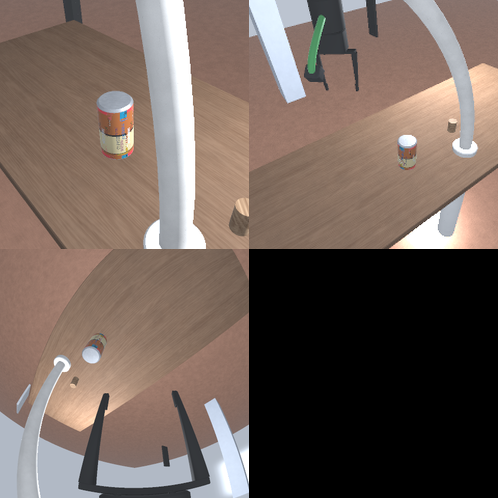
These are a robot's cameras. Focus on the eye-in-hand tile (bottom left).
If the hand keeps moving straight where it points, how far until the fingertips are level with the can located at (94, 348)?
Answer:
10.1 in
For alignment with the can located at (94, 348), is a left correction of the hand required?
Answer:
Yep
